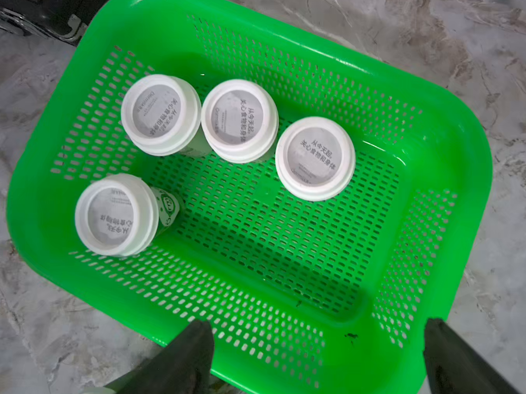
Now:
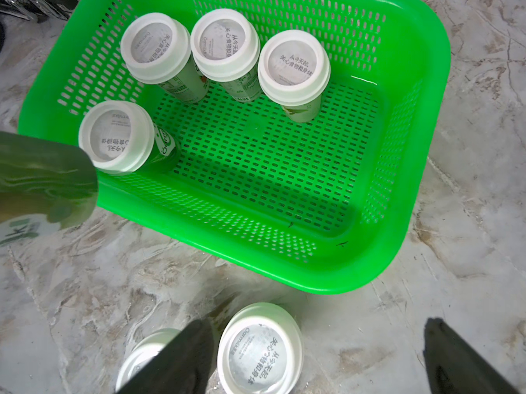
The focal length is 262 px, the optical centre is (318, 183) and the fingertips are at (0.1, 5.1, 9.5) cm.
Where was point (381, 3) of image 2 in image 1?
[420, 98]
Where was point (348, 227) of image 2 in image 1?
[358, 313]
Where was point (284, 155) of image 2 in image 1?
[296, 227]
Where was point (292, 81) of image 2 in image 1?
[313, 173]
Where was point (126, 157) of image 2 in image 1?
[128, 243]
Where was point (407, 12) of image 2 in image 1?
[450, 114]
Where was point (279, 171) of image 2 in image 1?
[290, 244]
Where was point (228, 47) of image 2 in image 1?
[243, 123]
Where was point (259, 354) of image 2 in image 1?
out of view
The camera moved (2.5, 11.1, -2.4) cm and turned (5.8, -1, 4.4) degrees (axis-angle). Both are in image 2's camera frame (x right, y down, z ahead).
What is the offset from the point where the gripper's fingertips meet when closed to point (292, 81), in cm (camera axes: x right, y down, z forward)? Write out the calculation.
In image 1: (313, 173)
Lens distortion: small
With the camera's turn undone = (313, 173) rotated by (-5.8, 1, -4.4) degrees = (318, 200)
Parallax in y = 200 - 81 = 119 px
Pixels from centre = 200 - 183 = 17 px
Depth = (focal length * move down - pixels from centre * move ahead) / parallax = (262 * 11.1 - 17 * (-2.4)) / 119 = (2908.2 - (-40.8)) / 119 = 2949 / 119 = 24.8 cm
Right of the camera ~ -2.4 cm
Down from the camera ~ -9.0 cm
Offset = (right, down, depth) - fingertips = (-2.4, -9.0, 24.8) - (0.1, 5.1, 9.5) = (-2.5, -14.1, 15.3) cm
Between the fingers? no
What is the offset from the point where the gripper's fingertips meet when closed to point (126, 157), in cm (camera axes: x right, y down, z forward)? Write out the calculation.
In image 1: (128, 243)
Lens distortion: small
With the camera's turn undone = (128, 243) rotated by (-5.8, 1, -4.4) degrees = (135, 285)
Parallax in y = 285 - 157 = 128 px
Pixels from centre = 285 - 183 = 102 px
Depth = (focal length * move down - pixels from centre * move ahead) / parallax = (262 * 11.1 - 102 * (-2.4)) / 128 = (2908.2 - (-244.8)) / 128 = 3153 / 128 = 24.6 cm
Right of the camera ~ -18.0 cm
Down from the camera ~ -2.3 cm
Offset = (right, down, depth) - fingertips = (-18.0, -2.3, 24.6) - (0.1, 5.1, 9.5) = (-18.1, -7.4, 15.1) cm
Between the fingers? no
